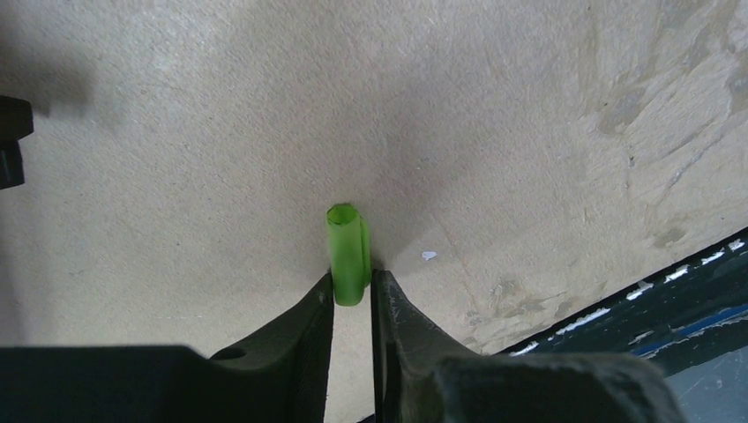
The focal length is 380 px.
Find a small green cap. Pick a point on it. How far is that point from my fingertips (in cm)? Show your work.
Where the fingertips would meet: at (359, 279), depth ~ 14.8 cm
Small green cap: at (348, 251), depth ~ 12.9 cm
Forward = object depth - fingertip depth = 12.9 - 14.8 = -1.9 cm
Right of the fingertips ~ -0.3 cm
Down from the fingertips ~ -1.3 cm
Straight-line distance = sqrt(forward**2 + right**2 + down**2) = sqrt((-1.9)**2 + (-0.3)**2 + (-1.3)**2) = 2.3 cm
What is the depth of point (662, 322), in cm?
20.8
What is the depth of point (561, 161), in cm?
12.8
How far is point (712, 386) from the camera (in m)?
0.270
